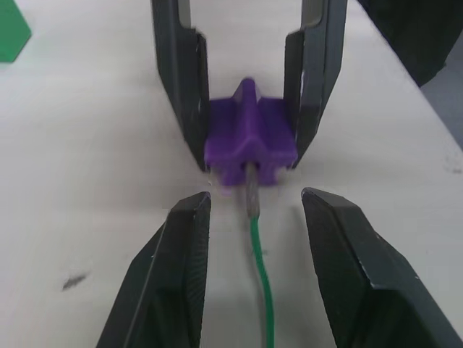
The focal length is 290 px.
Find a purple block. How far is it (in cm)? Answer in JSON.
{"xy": [249, 130], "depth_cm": 8.9}
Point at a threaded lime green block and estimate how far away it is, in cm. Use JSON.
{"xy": [15, 32], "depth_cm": 15.2}
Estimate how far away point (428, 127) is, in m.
0.137
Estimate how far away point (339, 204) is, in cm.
7.5
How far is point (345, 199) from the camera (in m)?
0.080
